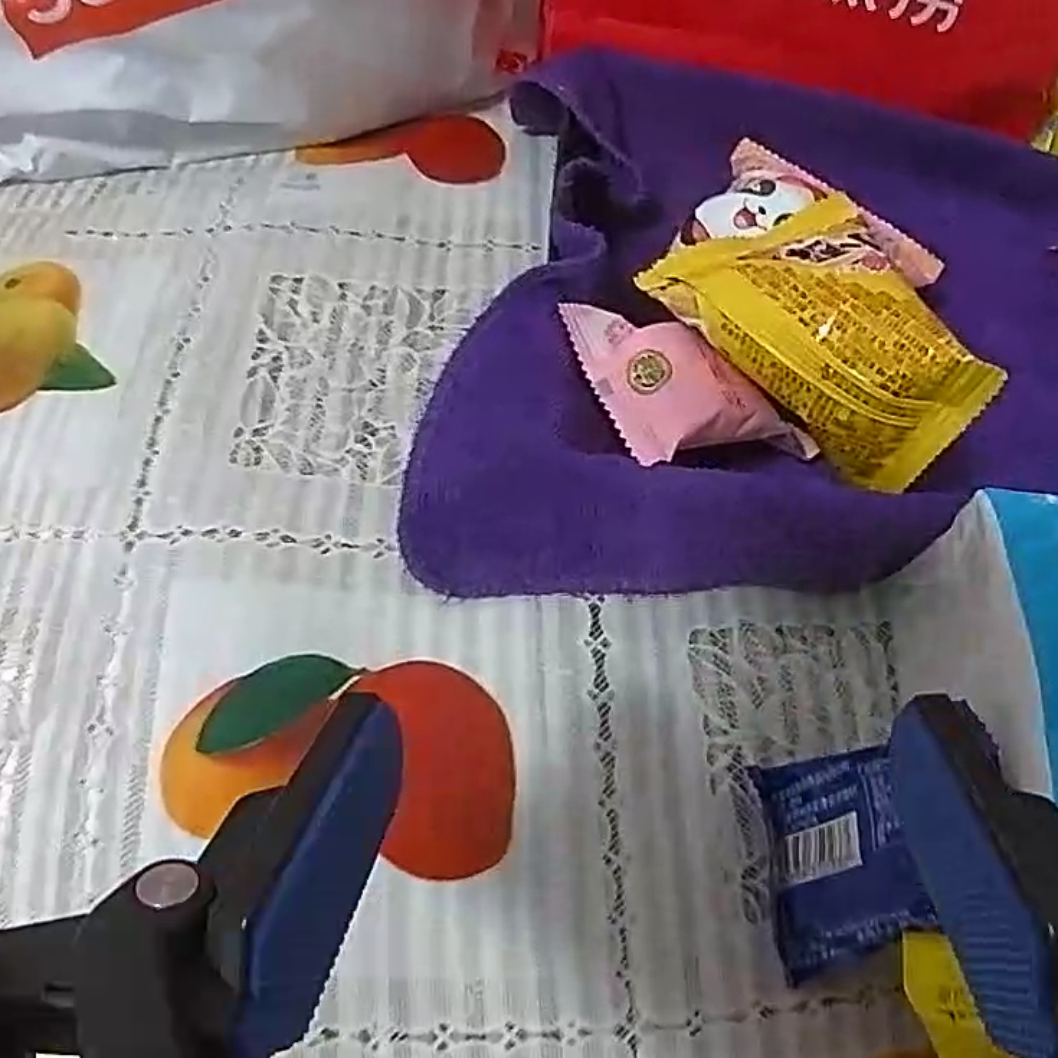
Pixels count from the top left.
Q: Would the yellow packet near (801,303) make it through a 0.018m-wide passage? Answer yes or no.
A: No.
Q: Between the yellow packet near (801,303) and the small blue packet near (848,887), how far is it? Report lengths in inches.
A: Looks like 5.1in.
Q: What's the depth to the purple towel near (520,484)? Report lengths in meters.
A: 0.199m from the camera.
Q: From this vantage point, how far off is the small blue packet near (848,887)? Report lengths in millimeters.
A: The small blue packet near (848,887) sits about 167mm away.
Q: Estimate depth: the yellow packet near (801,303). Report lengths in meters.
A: Estimated at 0.201m.
